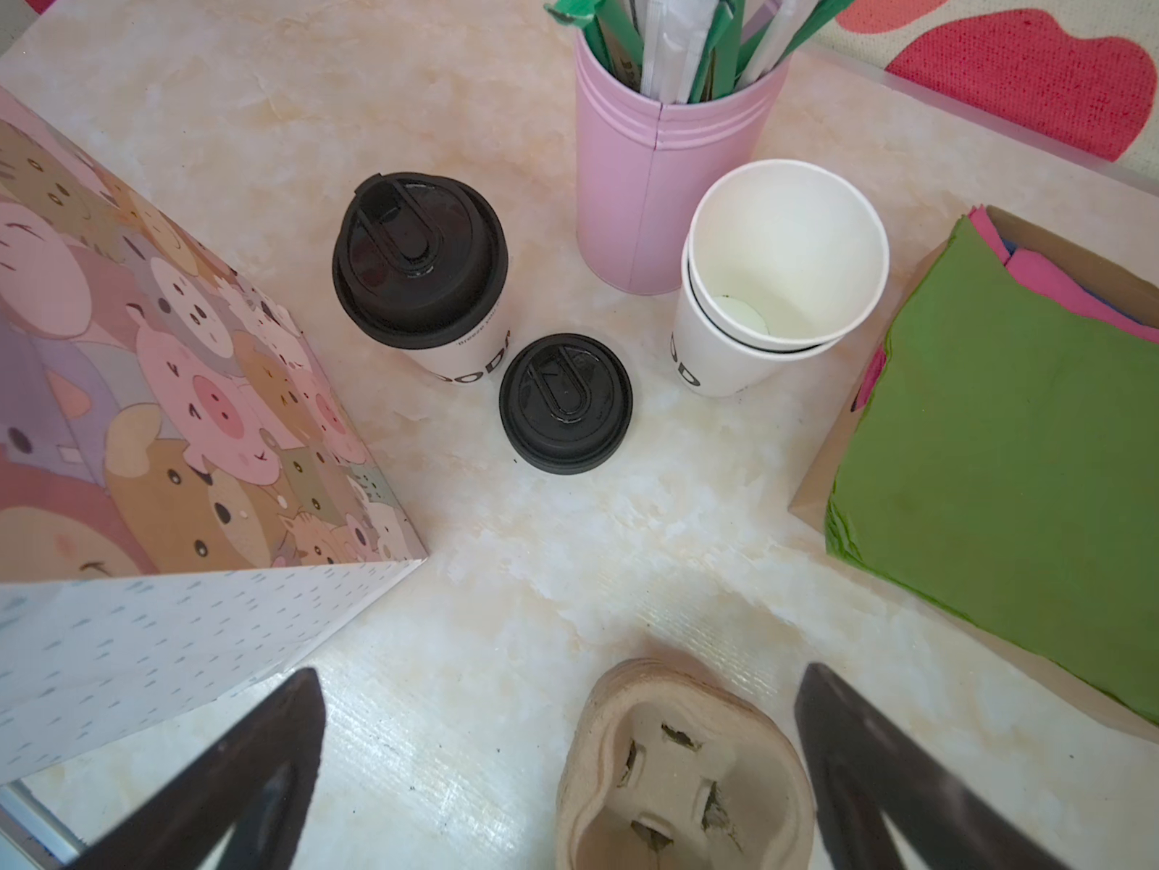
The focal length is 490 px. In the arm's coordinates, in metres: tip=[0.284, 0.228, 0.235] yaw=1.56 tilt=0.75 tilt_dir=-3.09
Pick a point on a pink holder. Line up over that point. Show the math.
Pink holder: at (655, 152)
Spot straight below the gripper: (572, 603)
Offset right in the picture ≈ 0.044 m
Offset up in the picture ≈ 0.195 m
Picture right, in the arm's axes = (cos(yaw), sin(yaw)) = (cos(1.56), sin(1.56)) = (0.011, 1.000)
Picture up, in the arm's axes = (-sin(yaw), cos(yaw)) = (-1.000, 0.011)
Move = offset right * picture right + offset up * picture up = 0.044 * (0.011, 1.000) + 0.195 * (-1.000, 0.011) = (-0.195, 0.046) m
Goal = tip + move = (0.284, 0.228) + (-0.195, 0.046) = (0.089, 0.274) m
Length of the move = sqrt((-0.195)^2 + 0.046^2) = 0.200 m
Lined up to begin with (within 0.02 m)? 0.200 >= 0.02, so no
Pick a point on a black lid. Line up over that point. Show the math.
Black lid: at (568, 391)
Spot straight below the gripper: (572, 603)
Offset right in the picture ≈ 0.000 m
Offset up in the picture ≈ 0.124 m
Picture right, in the arm's axes = (cos(yaw), sin(yaw)) = (cos(1.56), sin(1.56)) = (0.011, 1.000)
Picture up, in the arm's axes = (-sin(yaw), cos(yaw)) = (-1.000, 0.011)
Move = offset right * picture right + offset up * picture up = 0.000 * (0.011, 1.000) + 0.124 * (-1.000, 0.011) = (-0.124, 0.001) m
Goal = tip + move = (0.284, 0.228) + (-0.124, 0.001) = (0.160, 0.229) m
Length of the move = sqrt((-0.124)^2 + 0.001^2) = 0.124 m
Lined up to begin with (within 0.02 m)? 0.124 >= 0.02, so no
